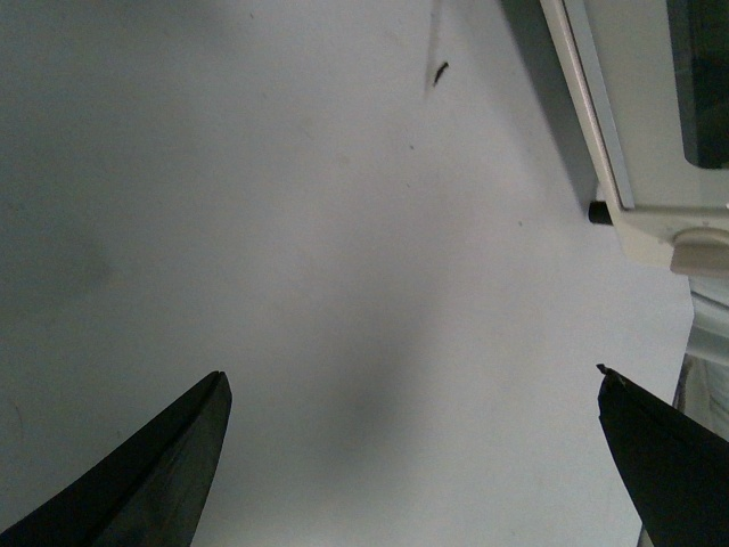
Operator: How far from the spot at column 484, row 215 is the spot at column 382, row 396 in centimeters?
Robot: about 9.7 cm
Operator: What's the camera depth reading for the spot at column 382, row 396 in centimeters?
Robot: about 17.7 cm
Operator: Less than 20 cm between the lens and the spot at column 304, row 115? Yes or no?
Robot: yes
